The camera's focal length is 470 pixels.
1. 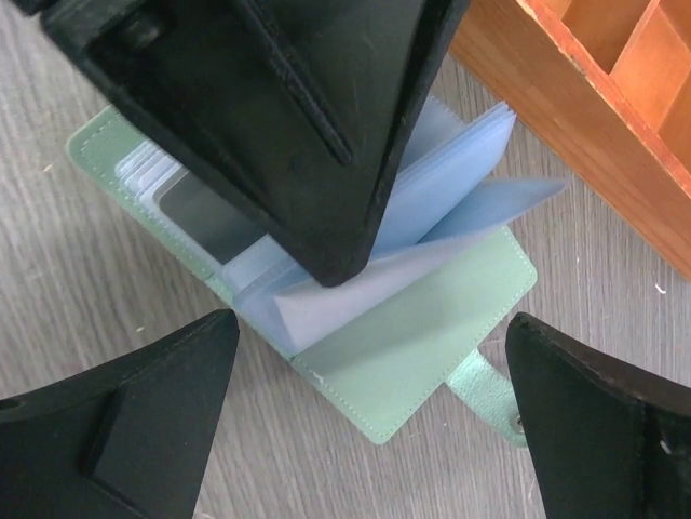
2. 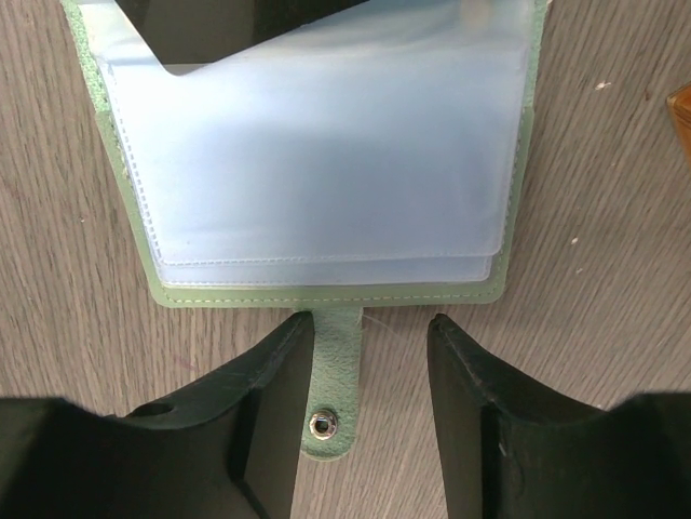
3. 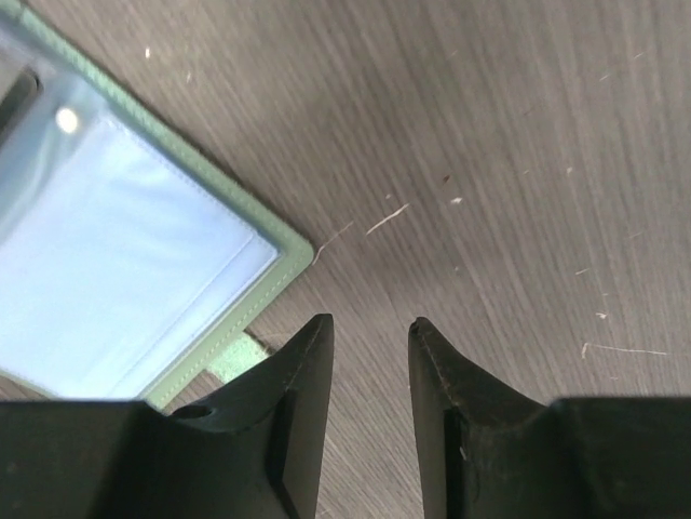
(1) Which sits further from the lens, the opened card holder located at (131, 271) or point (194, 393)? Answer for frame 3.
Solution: point (194, 393)
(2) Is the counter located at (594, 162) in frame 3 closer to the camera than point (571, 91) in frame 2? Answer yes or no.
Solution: no
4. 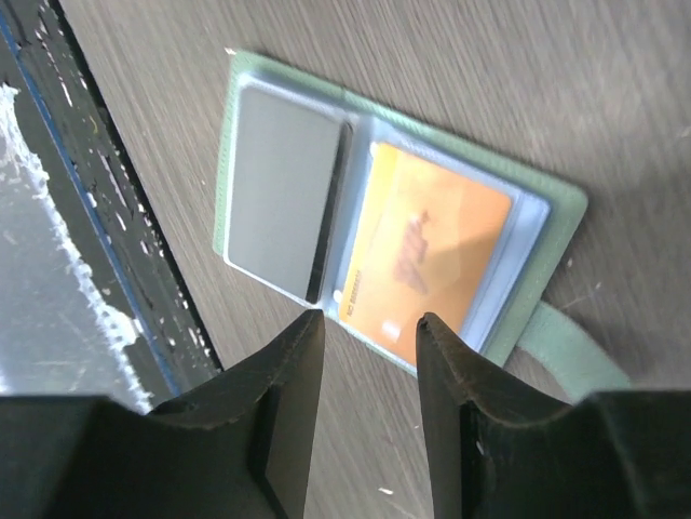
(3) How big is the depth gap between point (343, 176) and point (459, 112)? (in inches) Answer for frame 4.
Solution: approx. 1.0 inches
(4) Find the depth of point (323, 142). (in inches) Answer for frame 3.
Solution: approx. 5.8 inches
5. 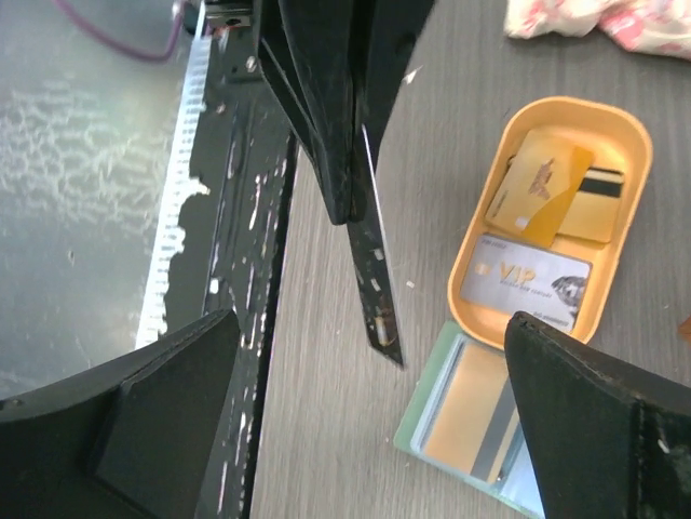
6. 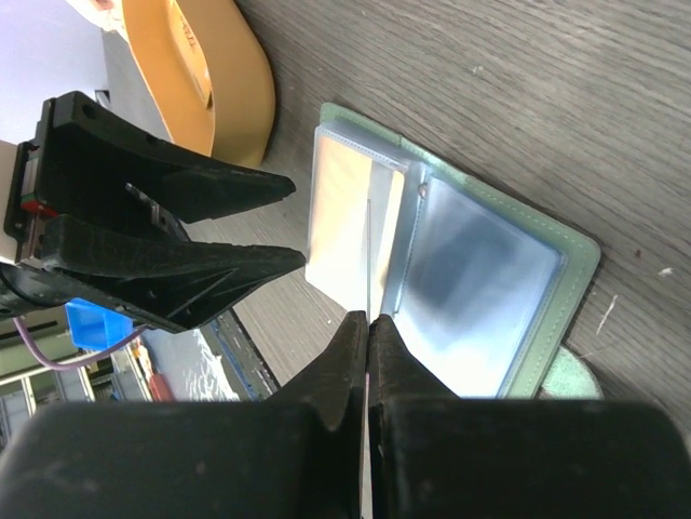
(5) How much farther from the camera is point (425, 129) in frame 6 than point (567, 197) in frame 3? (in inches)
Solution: 1.3 inches
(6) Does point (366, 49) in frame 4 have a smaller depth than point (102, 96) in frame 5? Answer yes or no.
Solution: yes
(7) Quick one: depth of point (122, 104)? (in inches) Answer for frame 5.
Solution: approx. 20.2 inches
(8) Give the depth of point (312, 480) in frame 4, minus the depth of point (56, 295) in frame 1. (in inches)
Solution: 5.4 inches
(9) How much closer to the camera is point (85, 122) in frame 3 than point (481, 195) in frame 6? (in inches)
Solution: 1.9 inches
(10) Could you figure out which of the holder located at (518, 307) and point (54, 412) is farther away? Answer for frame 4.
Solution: the holder located at (518, 307)
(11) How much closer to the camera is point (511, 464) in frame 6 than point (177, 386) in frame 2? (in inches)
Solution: 5.5 inches
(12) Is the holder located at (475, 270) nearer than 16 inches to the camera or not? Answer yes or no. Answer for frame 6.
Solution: yes
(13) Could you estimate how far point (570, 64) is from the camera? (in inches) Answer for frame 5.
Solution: approx. 14.9 inches
